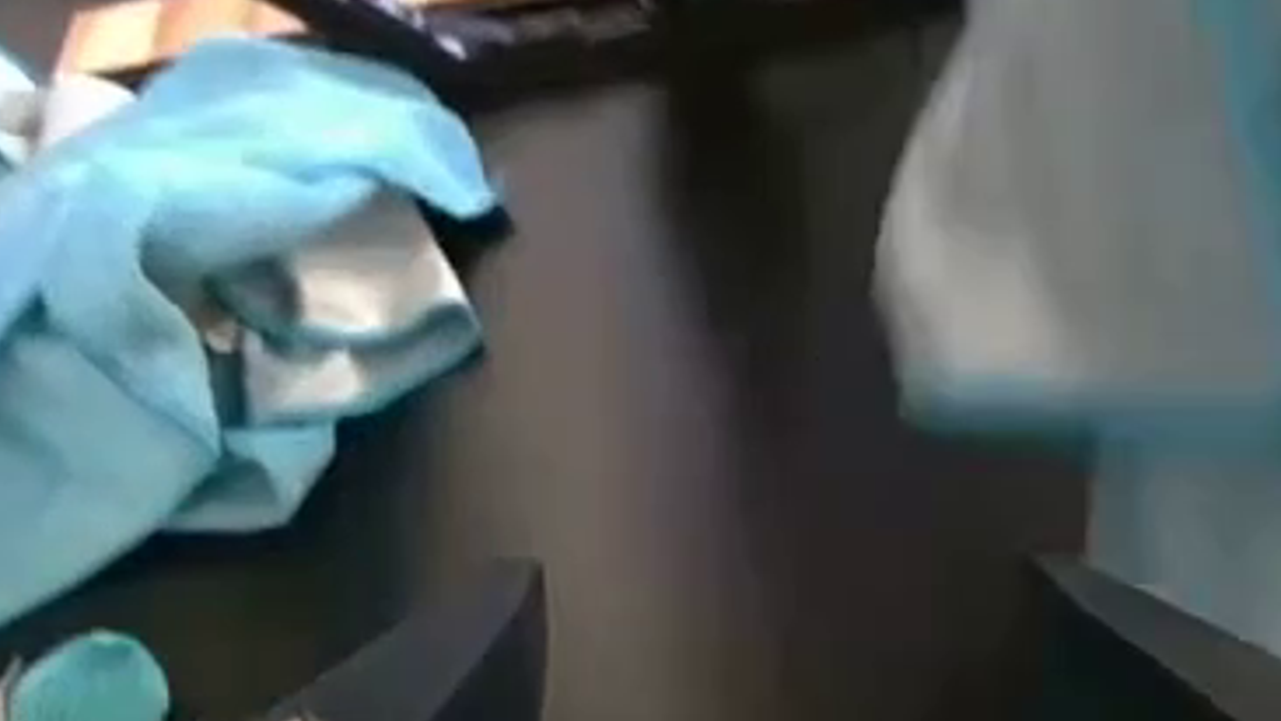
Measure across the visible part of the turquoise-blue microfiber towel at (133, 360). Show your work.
Real size ≈ 14.3 cm
Endpoints: (11, 175), (243, 525)
Apparent size = √((243 - 11)² + (525 - 175)²) = 420 px
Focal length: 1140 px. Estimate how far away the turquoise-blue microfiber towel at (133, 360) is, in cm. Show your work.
Distance = focal length · real size / apparent size = 1140 · 14.3 / 420 = 38.8 cm
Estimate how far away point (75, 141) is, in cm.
41.7
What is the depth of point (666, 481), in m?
0.391
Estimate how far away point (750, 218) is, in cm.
47.9
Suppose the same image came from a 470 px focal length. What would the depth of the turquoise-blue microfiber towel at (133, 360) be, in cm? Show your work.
Distance = focal length · real size / apparent size = 470 · 14.3 / 420 = 16.0 cm
